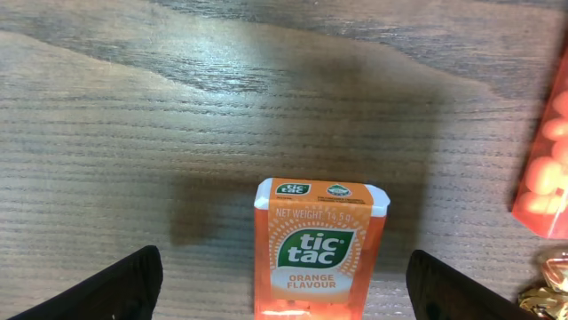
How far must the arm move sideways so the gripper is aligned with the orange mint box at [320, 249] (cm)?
Right: 1.3 centimetres.
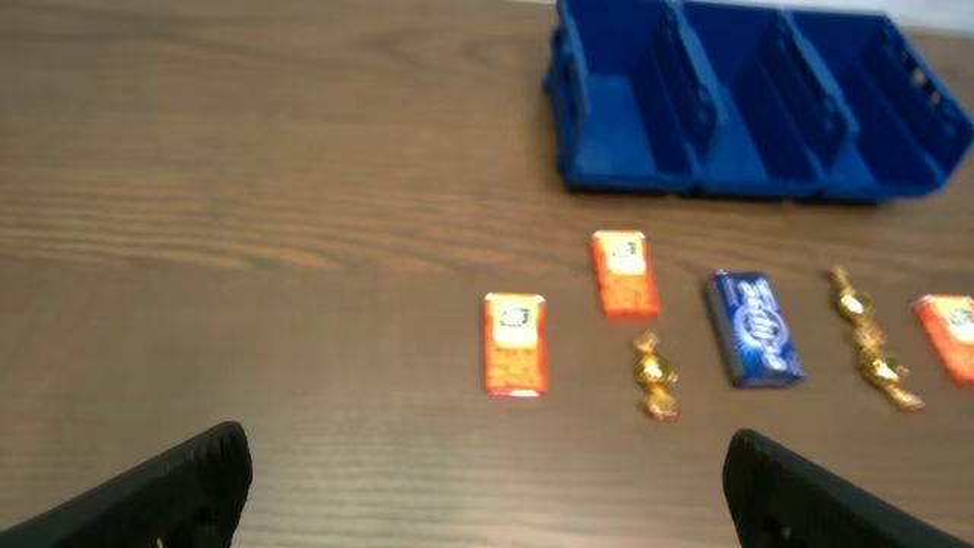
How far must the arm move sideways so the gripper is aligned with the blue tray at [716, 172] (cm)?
Right: 16.4 centimetres.
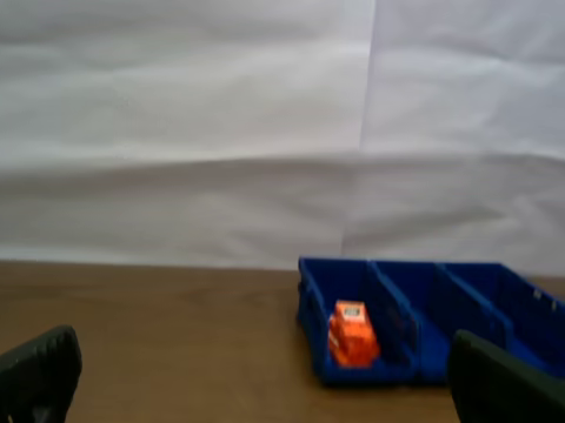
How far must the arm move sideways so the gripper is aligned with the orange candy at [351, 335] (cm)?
Right: 9.0 centimetres.
